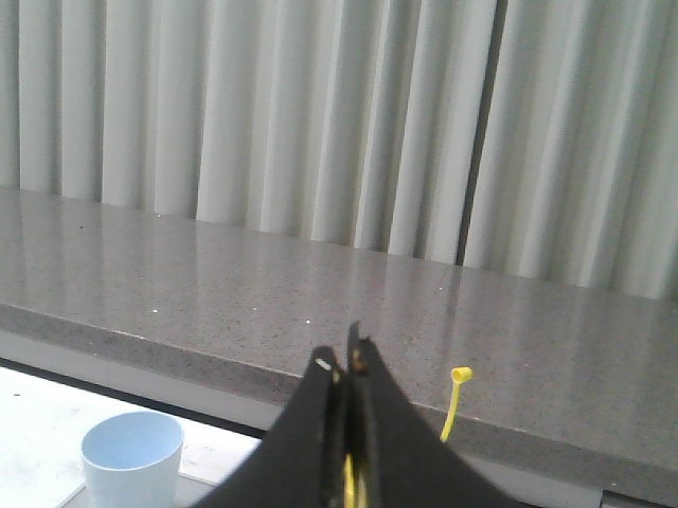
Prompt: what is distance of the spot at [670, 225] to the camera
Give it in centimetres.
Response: 98.3 cm

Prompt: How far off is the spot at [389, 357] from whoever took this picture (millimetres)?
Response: 661 mm

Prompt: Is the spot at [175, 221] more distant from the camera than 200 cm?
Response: No

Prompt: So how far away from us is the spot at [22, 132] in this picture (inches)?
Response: 49.1 in

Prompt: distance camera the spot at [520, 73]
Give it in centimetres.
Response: 96.8 cm

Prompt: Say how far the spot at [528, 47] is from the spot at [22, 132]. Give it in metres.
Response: 1.133 m

